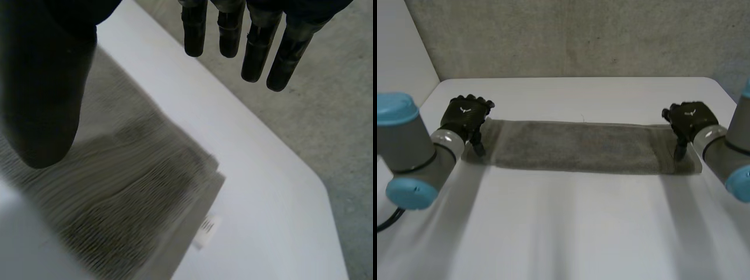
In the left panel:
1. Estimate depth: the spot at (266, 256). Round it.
0.29 m.
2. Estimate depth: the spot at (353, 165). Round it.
0.57 m.
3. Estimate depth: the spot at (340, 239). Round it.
0.66 m.
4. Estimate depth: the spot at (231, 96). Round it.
0.61 m.
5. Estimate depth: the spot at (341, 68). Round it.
0.51 m.
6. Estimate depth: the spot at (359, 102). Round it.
0.52 m.
